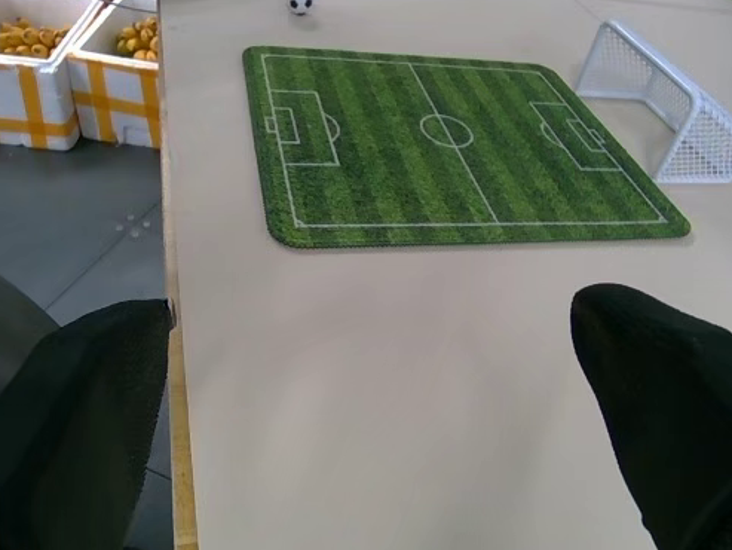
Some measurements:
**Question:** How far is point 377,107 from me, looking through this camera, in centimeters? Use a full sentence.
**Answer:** From the viewpoint of this photo, point 377,107 is 36.0 centimeters away.

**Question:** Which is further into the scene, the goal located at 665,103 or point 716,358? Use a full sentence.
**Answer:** Comparing the goal located at 665,103 with point 716,358, the object at greater depth is the goal located at 665,103.

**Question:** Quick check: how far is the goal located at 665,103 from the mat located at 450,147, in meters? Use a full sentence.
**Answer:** The straight-line distance between the goal located at 665,103 and the mat located at 450,147 is 0.191 meters.

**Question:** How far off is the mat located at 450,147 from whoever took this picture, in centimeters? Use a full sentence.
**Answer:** The mat located at 450,147 has a depth from the camera of 34.1 centimeters.

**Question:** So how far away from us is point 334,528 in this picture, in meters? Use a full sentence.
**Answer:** The distance between the lens and point 334,528 is 0.176 meters.

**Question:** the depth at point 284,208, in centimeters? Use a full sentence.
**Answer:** The distance between the lens and point 284,208 is 27.7 centimeters.

